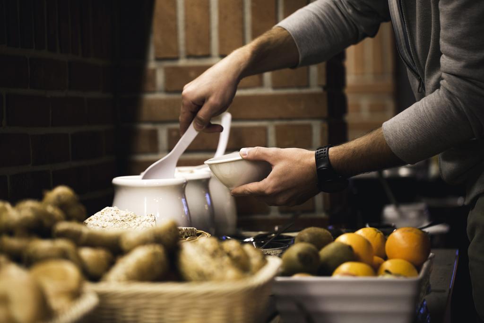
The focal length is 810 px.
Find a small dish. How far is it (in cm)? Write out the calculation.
Pixel: (237, 169)
Opposite edges: (204, 163), (269, 172)
Apparent size = sqrt((269 - 204)**2 + (172 - 163)**2) = 66 px
Actual size ~ 12.1 cm
Distance from the camera = focal length * actual size / apparent size = 810 * 12.1 / 66 = 148.5 cm
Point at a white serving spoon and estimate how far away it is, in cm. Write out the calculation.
Pixel: (170, 158)
Opposite edges: (149, 179), (196, 130)
Apparent size = sqrt((196 - 149)**2 + (179 - 130)**2) = 68 px
Actual size ~ 13.7 cm
Distance from the camera = focal length * actual size / apparent size = 810 * 13.7 / 68 = 163.2 cm
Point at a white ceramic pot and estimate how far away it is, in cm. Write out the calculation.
Pixel: (153, 197)
Opposite edges: (115, 187), (187, 206)
Apparent size = sqrt((187 - 115)**2 + (206 - 187)**2) = 74 px
Actual size ~ 13.9 cm
Distance from the camera = focal length * actual size / apparent size = 810 * 13.9 / 74 = 152.1 cm
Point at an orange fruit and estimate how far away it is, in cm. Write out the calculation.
Pixel: (408, 245)
Opposite edges: (386, 241), (429, 249)
Apparent size = sqrt((429 - 386)**2 + (249 - 241)**2) = 44 px
Actual size ~ 6.7 cm
Distance from the camera = focal length * actual size / apparent size = 810 * 6.7 / 44 = 123.3 cm
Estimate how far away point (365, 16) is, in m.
1.886
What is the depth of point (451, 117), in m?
1.441
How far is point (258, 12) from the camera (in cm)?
198.4
